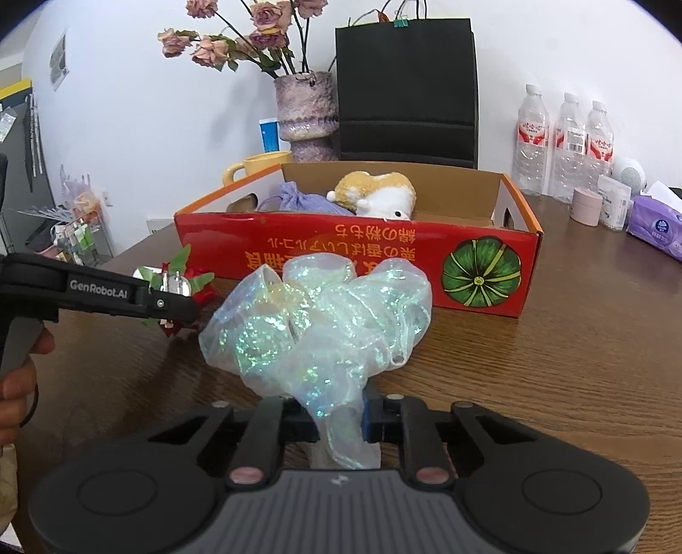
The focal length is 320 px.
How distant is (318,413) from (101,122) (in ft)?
5.485

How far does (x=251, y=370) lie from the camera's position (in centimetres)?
13.0

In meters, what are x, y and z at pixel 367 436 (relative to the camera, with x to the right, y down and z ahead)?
(0.008, 0.040, 0.092)

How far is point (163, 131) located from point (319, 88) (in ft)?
2.308

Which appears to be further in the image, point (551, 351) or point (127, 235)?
point (127, 235)

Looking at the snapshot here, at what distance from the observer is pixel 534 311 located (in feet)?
0.749

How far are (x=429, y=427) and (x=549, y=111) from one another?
0.669m

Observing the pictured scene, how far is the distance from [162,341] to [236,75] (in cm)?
79.4

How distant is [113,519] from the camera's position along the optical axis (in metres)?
0.034

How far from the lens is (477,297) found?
223 mm

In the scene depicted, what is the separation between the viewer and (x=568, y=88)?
38.1cm

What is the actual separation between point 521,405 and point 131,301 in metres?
0.222

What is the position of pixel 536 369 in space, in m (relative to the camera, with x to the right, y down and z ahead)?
(0.130, 0.041, 0.180)

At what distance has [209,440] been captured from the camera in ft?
0.220

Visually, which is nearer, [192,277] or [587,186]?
[192,277]

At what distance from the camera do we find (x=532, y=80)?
412 millimetres

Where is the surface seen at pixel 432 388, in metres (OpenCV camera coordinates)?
(0.054, 0.048, 0.179)

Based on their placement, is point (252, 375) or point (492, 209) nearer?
point (252, 375)

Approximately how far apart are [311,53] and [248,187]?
1.526 ft

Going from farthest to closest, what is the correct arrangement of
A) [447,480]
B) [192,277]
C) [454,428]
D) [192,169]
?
1. [192,169]
2. [192,277]
3. [454,428]
4. [447,480]

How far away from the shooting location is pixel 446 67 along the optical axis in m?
0.384

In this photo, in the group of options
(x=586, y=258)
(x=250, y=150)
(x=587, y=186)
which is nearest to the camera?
(x=586, y=258)

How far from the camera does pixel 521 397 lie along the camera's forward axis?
0.164 metres
